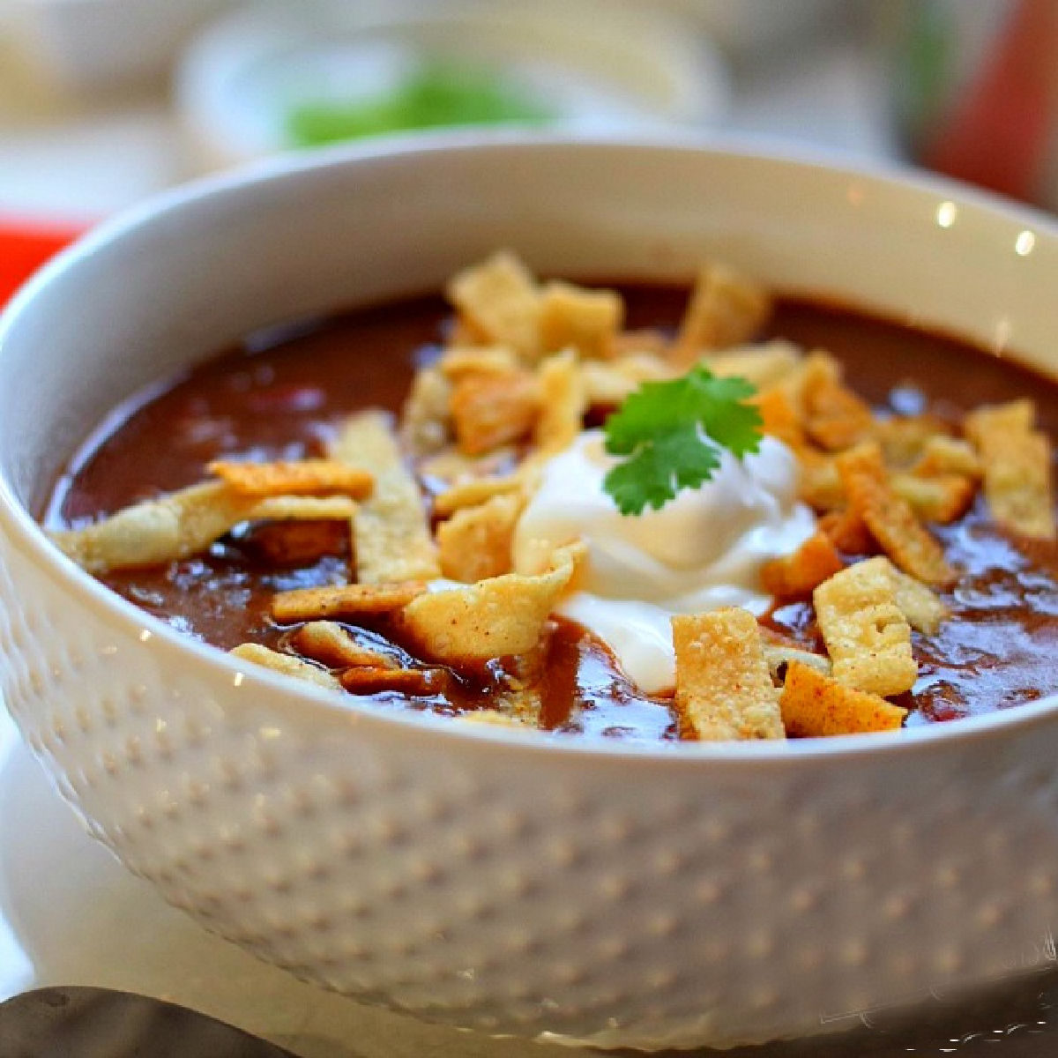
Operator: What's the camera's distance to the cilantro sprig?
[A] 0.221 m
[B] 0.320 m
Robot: [B]
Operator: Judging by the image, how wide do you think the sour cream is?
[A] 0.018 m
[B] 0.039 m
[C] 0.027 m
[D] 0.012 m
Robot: [B]
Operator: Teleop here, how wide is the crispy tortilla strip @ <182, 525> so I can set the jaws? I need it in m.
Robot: 0.009 m
